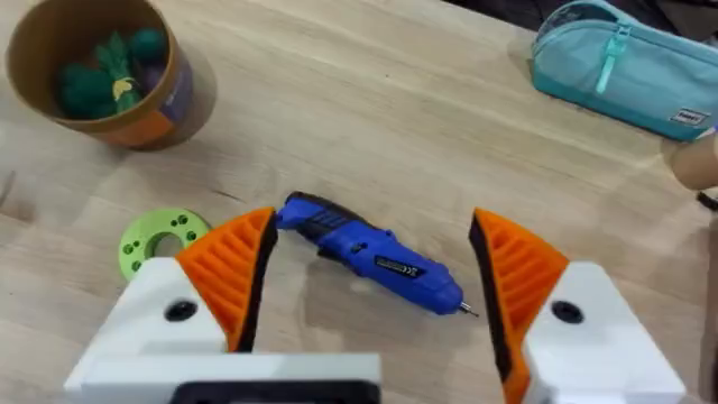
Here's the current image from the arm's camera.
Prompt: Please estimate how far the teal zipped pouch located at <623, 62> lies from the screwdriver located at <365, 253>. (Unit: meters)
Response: About 0.331 m apart.

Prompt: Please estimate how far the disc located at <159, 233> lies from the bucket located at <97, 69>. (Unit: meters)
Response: About 0.182 m apart.

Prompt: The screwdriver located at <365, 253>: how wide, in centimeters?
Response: roughly 5.3 cm

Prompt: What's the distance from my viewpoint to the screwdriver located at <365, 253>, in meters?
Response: 0.396 m from the camera.

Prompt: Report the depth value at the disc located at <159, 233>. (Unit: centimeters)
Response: 41.1 cm from the camera.

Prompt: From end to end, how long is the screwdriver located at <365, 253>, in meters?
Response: It's 0.200 m long.

